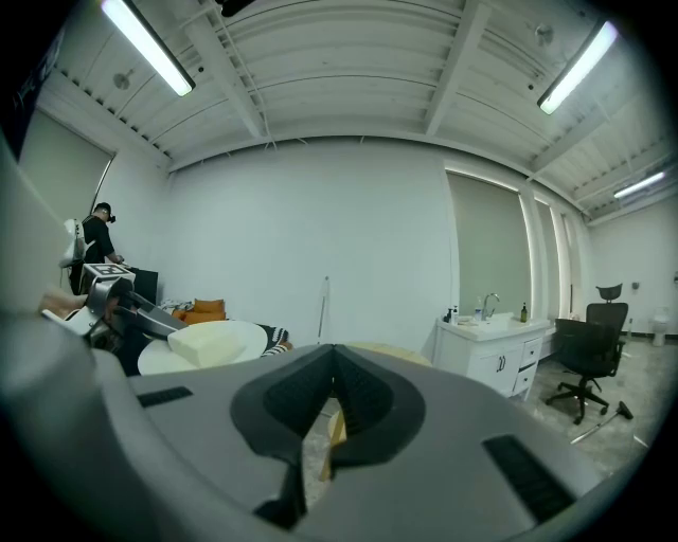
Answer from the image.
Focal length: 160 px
Q1. Say the depth of the surface at [271, 286].
A1. That's 135 centimeters.

Q2. how about the surface at [261, 262], is it farther than 80 centimeters from the camera
(Y/N)
A2. Y

Q3. The surface at [422, 304] is how far from the camera?
A3. About 124 centimeters from the camera.

Q4. how far between the surface at [422, 304] and the surface at [266, 200]
A4. Estimated: 174 centimeters.

Q5. Does the surface at [269, 226] lie farther from the camera than the surface at [468, 348]? (Y/N)
A5. Y

Q6. depth of the surface at [200, 191]
A6. The surface at [200, 191] sits about 156 centimeters away.

